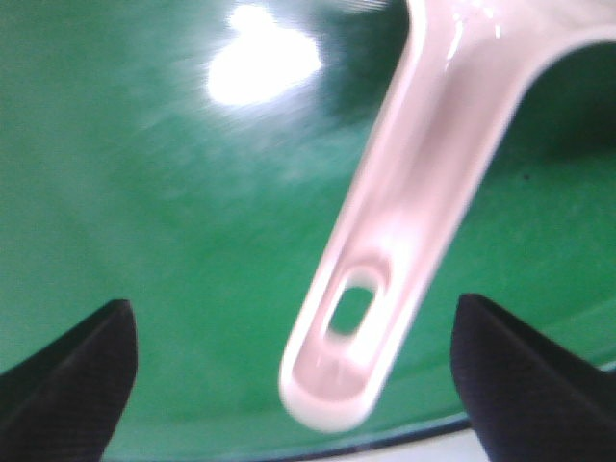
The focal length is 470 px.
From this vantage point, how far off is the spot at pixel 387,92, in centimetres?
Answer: Roughly 19.8 centimetres from the viewpoint.
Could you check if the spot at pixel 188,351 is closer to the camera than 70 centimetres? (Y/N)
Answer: Y
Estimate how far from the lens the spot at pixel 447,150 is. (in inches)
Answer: Roughly 8.0 inches.
